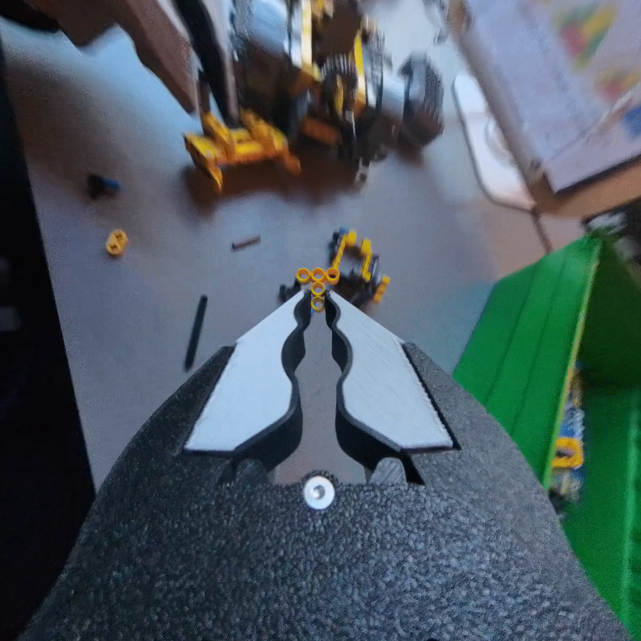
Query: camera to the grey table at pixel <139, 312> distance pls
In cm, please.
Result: It's about 16.5 cm away.
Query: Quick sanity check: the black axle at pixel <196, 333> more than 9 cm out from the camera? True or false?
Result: true
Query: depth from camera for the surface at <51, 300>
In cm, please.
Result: I'd say 20.2 cm.
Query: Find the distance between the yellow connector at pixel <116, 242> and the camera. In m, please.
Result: It's 0.166 m away.
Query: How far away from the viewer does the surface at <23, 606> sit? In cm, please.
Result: Maybe 17.3 cm.
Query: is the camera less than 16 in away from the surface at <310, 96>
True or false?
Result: true
